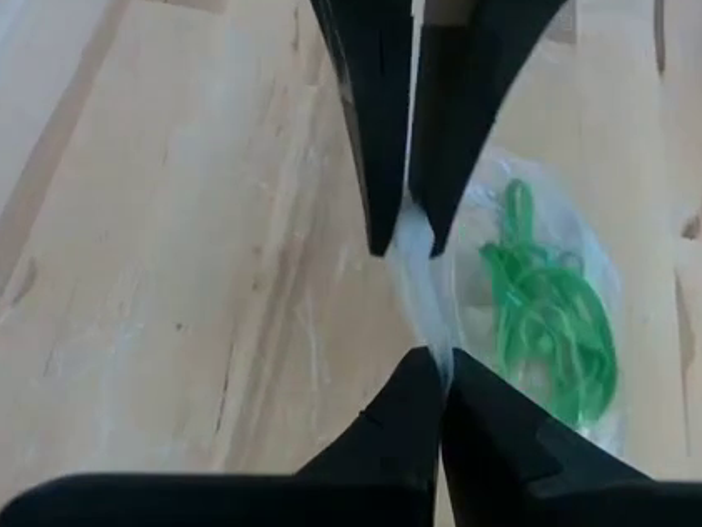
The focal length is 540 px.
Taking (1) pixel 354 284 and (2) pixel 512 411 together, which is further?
(1) pixel 354 284

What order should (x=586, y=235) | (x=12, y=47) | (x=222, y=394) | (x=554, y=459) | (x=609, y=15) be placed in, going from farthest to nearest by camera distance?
(x=609, y=15)
(x=12, y=47)
(x=586, y=235)
(x=222, y=394)
(x=554, y=459)

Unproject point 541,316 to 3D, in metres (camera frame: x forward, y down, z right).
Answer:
(0.205, 0.021, 0.074)

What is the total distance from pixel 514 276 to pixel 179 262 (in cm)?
13.2

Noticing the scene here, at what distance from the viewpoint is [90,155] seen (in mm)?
232

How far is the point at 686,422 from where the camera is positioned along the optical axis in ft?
0.650

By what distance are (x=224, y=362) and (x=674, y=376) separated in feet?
0.578

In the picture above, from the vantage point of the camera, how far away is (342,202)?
229 millimetres

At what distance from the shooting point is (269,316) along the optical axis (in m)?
0.208

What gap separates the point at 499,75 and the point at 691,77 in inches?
8.90

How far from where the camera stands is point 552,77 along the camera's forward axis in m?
0.264

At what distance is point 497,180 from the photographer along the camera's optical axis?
0.238 metres

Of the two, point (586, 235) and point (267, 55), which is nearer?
point (586, 235)

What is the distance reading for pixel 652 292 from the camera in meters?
0.220

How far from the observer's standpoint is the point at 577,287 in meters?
0.214

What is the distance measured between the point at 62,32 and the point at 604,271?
10.39 inches

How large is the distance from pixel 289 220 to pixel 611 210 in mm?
142

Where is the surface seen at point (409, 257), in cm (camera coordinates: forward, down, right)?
(12.6, -0.1, 1.4)

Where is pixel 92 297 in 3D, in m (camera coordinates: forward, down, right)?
(0.208, 0.013, -0.096)

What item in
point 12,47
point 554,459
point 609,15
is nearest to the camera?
point 554,459

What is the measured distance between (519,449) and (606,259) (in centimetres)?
18.7

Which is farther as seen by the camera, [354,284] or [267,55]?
[267,55]

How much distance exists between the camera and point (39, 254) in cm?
21.4
